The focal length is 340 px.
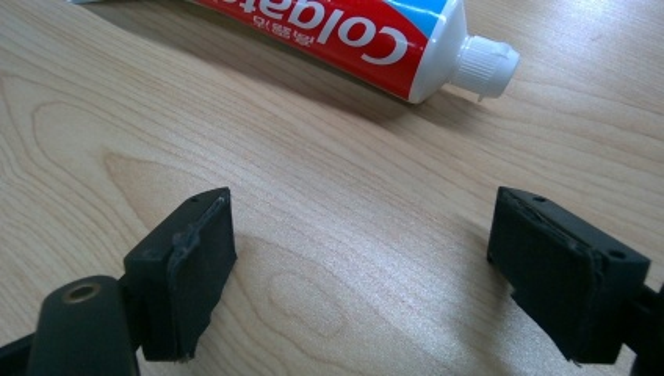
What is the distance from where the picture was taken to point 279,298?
0.099m

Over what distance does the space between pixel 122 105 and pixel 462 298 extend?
14.2cm

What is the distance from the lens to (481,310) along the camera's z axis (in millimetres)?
97

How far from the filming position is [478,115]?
131mm

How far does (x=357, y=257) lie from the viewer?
0.343 feet

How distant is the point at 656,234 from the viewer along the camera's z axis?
4.21 inches

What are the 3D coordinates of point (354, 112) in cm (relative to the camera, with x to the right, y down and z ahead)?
(0.9, -2.9, 13.2)

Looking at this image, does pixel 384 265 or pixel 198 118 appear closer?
pixel 384 265

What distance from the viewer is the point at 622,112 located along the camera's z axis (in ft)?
0.429

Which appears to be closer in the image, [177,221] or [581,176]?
[177,221]

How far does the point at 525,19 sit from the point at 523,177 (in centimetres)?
8.9

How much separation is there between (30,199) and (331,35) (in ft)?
0.383

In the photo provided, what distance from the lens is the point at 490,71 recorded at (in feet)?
0.360

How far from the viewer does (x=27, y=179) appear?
0.391 feet

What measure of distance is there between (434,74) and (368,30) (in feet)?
0.084

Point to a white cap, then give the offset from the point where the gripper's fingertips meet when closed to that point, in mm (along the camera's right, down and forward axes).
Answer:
(486, 66), offset (41, -46, -3)

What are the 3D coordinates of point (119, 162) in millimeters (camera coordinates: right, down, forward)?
(-76, -9, 122)

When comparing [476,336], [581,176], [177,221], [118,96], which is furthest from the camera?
[118,96]
